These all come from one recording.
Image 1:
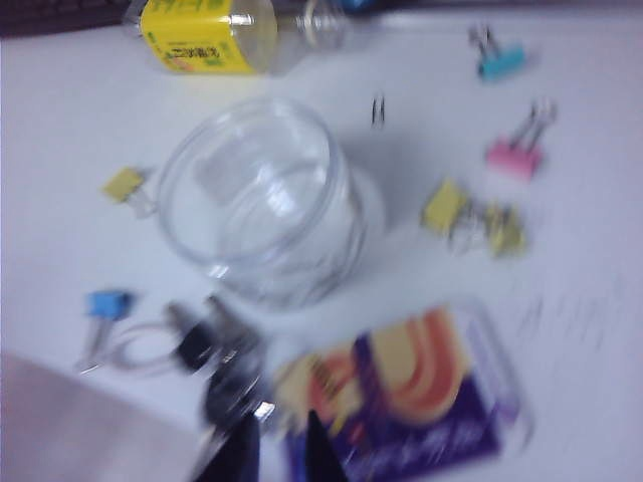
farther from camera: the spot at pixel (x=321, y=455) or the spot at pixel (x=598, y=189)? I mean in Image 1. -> spot at pixel (x=598, y=189)
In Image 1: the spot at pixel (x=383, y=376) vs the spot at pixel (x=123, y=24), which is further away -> spot at pixel (x=123, y=24)
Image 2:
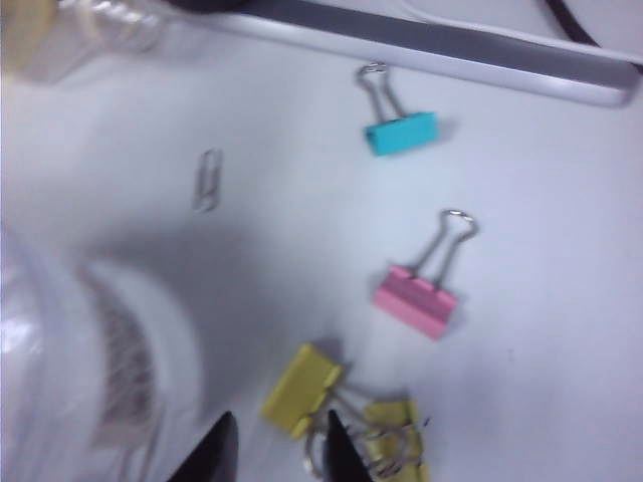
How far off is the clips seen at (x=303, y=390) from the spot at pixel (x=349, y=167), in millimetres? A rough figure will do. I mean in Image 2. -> 90
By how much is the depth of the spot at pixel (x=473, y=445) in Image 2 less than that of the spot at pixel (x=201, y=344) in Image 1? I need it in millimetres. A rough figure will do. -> 106
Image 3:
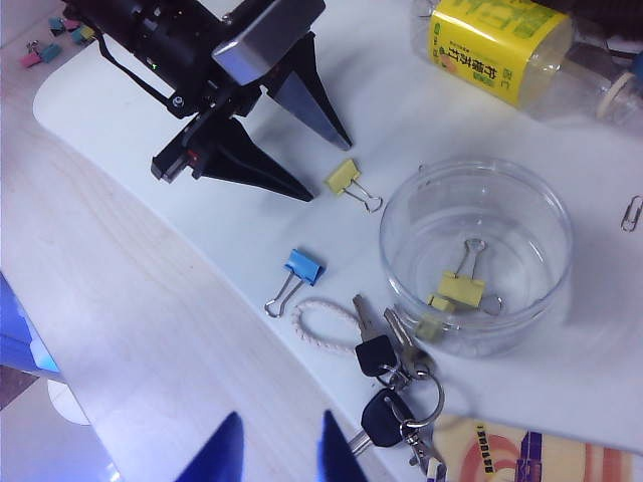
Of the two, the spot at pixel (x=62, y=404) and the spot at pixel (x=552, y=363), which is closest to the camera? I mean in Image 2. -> spot at pixel (x=62, y=404)
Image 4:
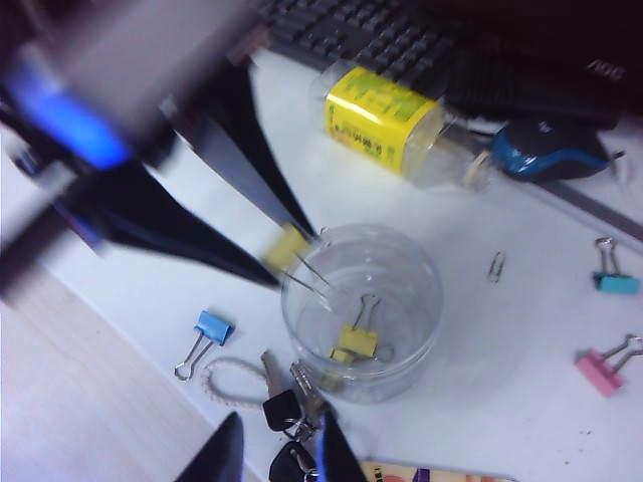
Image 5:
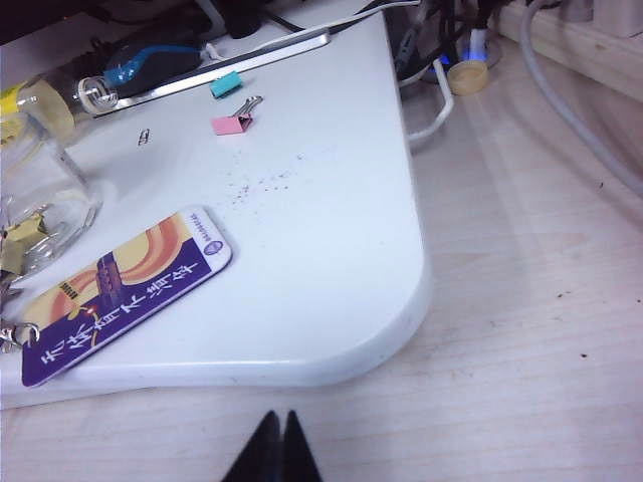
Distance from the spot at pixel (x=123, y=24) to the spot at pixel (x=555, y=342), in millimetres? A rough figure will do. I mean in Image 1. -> 476
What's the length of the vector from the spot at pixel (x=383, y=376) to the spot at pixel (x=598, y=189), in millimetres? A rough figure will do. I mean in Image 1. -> 149
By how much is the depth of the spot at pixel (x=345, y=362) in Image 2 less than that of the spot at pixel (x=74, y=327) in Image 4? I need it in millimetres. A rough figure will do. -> 257
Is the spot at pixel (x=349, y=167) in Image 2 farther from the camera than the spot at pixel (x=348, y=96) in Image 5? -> no
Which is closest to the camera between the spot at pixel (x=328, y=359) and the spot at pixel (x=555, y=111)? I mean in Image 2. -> spot at pixel (x=328, y=359)
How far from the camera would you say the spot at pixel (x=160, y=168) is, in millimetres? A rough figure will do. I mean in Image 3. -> 290
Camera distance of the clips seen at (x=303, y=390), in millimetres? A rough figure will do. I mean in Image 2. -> 147
